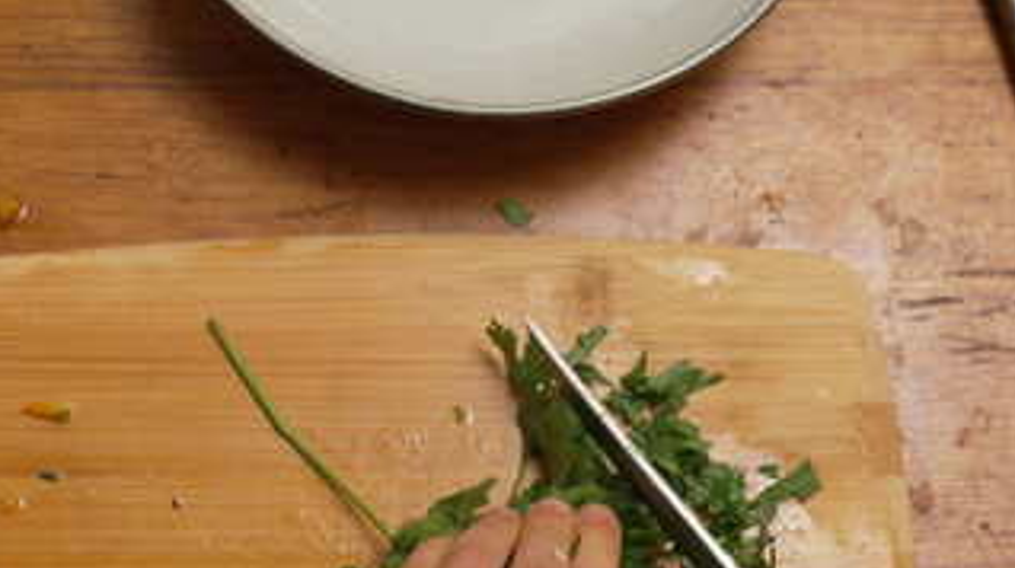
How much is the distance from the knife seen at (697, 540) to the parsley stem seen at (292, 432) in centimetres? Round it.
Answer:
15 centimeters
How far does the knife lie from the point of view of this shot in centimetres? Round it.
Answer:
63 centimeters
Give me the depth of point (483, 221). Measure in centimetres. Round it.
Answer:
70 centimeters
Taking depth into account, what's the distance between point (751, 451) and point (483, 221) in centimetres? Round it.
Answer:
13 centimeters
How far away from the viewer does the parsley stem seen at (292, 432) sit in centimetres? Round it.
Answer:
66 centimeters
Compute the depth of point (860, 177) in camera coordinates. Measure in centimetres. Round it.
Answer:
71 centimeters
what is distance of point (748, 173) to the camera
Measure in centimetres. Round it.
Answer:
71 centimeters
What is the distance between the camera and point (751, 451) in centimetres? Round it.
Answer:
67 centimeters
